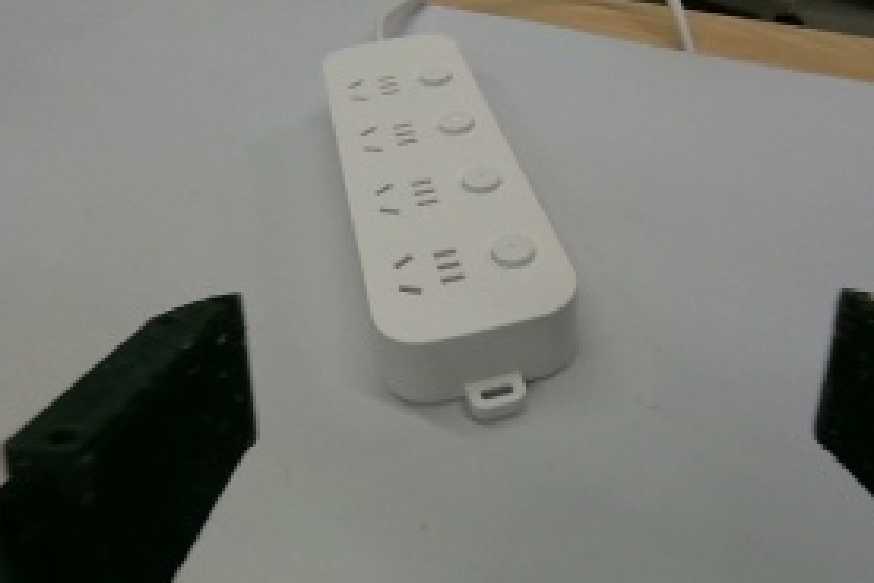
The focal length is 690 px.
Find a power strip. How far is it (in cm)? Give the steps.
Position in the image: (467, 270)
Edges: (359, 244), (543, 209)
Apparent size = √((543 − 359)² + (244 − 209)²) = 187 px
True size ≈ 6.6 cm
Depth = focal length × true size ÷ apparent size = 690 × 6.6 ÷ 187 = 24.4 cm
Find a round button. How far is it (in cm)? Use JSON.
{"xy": [514, 245], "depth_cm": 23.2}
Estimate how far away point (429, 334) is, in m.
0.21
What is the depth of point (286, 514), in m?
0.20
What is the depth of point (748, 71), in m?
0.37
